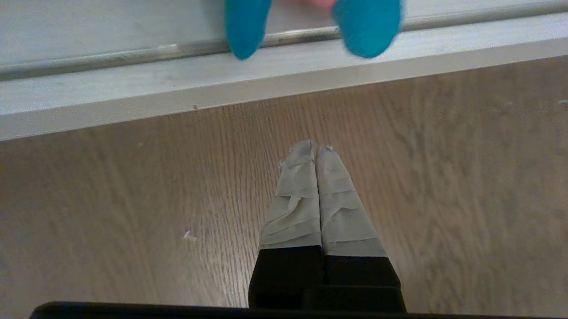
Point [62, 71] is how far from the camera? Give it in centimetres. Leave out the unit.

18.2

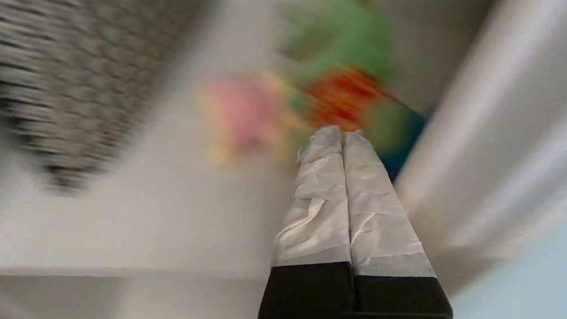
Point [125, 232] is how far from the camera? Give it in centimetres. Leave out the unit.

35.5

